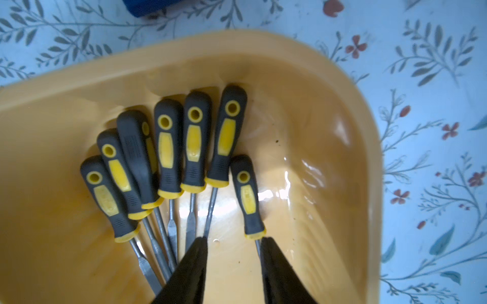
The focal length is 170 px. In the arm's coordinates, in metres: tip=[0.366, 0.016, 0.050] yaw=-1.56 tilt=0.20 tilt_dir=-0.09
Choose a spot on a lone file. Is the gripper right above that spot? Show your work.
Lone file: pixel (247, 194)
Spot straight below the gripper: (236, 202)
Error right in the picture ≈ 0.007 m
Error up in the picture ≈ 0.016 m
Picture right, in the arm's axes = (cos(yaw), sin(yaw)) = (cos(-1.56), sin(-1.56)) = (0.011, -1.000)
Picture up, in the arm's axes = (-sin(yaw), cos(yaw)) = (1.000, 0.011)
Move = error right × picture right + error up × picture up = 0.007 × (0.011, -1.000) + 0.016 × (1.000, 0.011) = (0.016, -0.007) m
Target = tip + move = (0.366, 0.016) + (0.016, -0.007) = (0.382, 0.009) m
Length of the move = √(0.016² + (-0.007)²) = 0.017 m
Lined up (within 0.02 m)? 0.017 < 0.02, so yes
